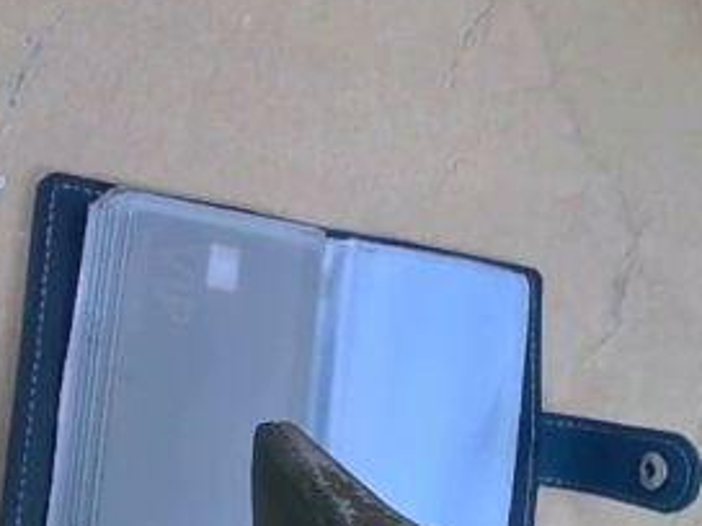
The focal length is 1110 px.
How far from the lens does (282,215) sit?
298 mm

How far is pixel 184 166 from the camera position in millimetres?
282

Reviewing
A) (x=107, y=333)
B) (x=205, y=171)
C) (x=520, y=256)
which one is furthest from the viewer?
(x=520, y=256)

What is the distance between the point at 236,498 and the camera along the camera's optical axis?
0.269 meters

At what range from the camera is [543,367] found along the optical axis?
34.9 cm

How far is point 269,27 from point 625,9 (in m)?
0.140

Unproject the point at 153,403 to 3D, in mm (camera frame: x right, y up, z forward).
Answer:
(-47, -33, 258)

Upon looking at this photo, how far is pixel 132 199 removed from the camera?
26.0cm

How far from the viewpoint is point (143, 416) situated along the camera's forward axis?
10.10 inches

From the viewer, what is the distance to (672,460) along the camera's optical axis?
312mm

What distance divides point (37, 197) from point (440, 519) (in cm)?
13.7

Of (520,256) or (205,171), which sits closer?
(205,171)

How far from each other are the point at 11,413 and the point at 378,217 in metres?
0.119

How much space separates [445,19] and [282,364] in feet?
0.402

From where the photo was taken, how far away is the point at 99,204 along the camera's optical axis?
255 millimetres

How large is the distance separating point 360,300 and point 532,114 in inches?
3.79

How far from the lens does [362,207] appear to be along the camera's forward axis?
1.032 ft

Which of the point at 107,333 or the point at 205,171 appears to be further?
the point at 205,171

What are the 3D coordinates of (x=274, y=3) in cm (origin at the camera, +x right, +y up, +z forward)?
(-2.2, 7.1, 30.4)

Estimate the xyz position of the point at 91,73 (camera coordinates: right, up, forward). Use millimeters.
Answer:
(-64, 47, 269)

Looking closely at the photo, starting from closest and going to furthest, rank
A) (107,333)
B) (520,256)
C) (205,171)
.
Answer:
1. (107,333)
2. (205,171)
3. (520,256)

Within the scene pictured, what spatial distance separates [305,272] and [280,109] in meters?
0.047
